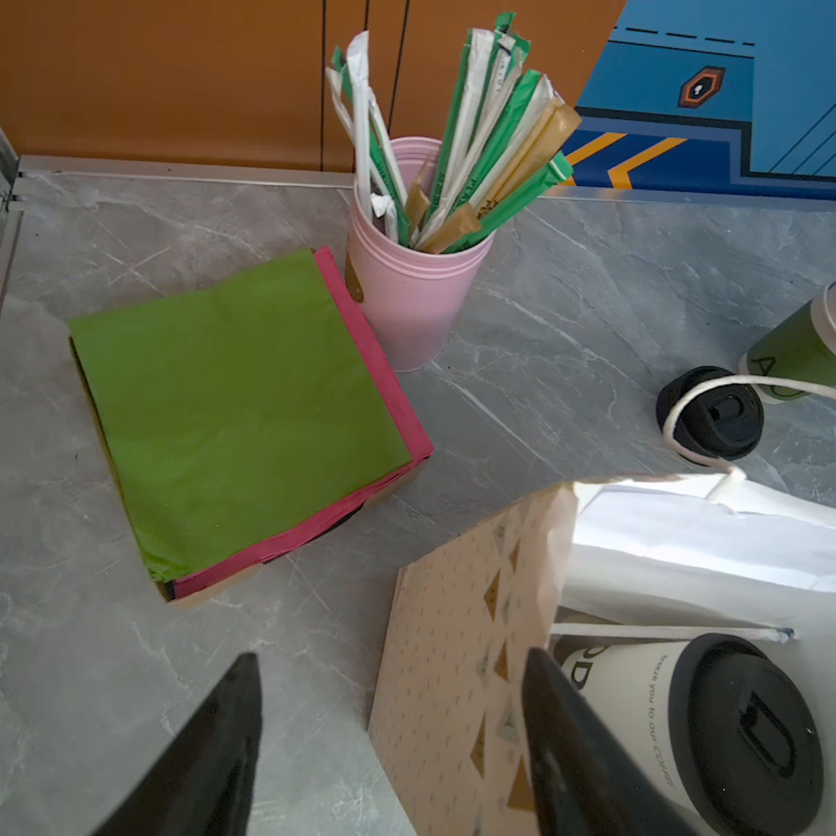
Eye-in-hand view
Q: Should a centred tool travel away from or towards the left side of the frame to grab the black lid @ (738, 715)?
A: Away from.
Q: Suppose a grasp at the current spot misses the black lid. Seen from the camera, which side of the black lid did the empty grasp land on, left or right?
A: Left.
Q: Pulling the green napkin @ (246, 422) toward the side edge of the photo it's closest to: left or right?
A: Left.
